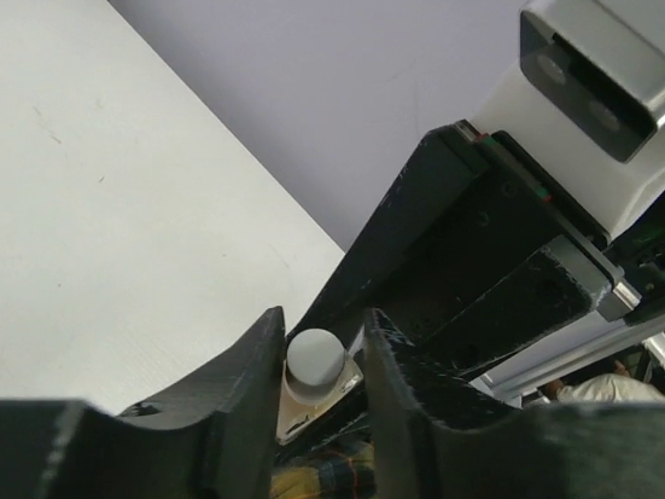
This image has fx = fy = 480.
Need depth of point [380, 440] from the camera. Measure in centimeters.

9.8 centimeters.

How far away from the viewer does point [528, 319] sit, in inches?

About 5.5 inches.

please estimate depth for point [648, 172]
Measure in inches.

Estimated at 5.1 inches.

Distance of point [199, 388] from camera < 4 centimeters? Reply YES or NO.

NO

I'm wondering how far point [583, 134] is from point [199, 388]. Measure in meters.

roughly 0.125 meters

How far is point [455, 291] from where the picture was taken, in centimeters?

16.2 centimeters, roughly.

